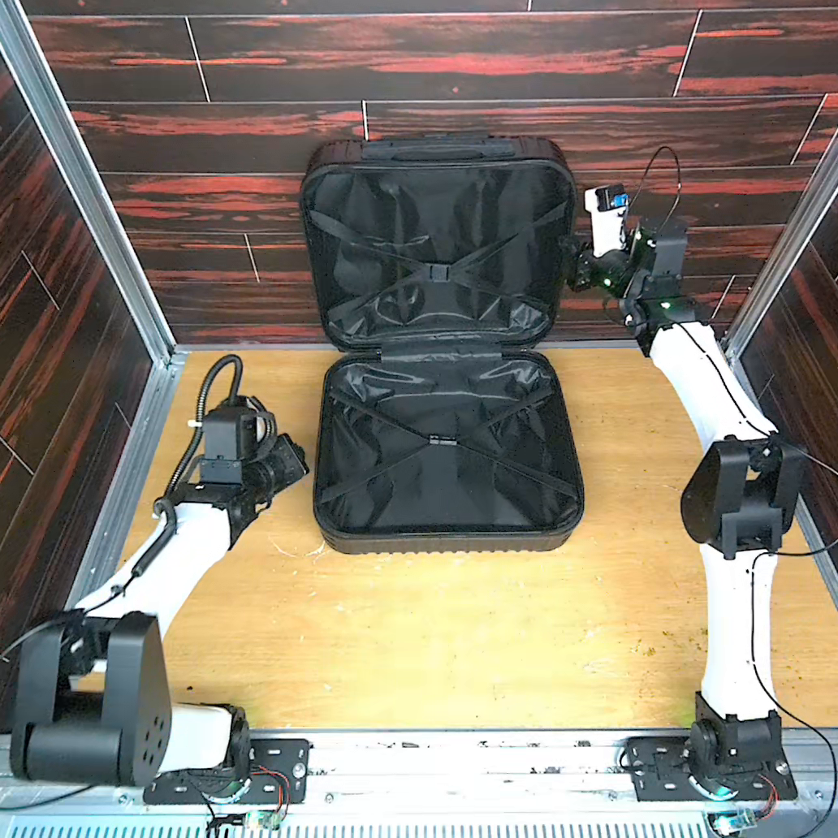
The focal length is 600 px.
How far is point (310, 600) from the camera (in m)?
0.899
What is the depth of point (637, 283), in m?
0.766
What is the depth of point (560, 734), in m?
0.787
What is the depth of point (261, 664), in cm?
84.3
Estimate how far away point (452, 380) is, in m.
1.127
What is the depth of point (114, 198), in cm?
100.4
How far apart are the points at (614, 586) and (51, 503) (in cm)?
86.5
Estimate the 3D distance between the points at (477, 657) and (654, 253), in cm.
59.7
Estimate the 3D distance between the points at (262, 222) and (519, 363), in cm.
51.4
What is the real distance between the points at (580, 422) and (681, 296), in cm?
37.3
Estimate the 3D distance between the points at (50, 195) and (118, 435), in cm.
43.0
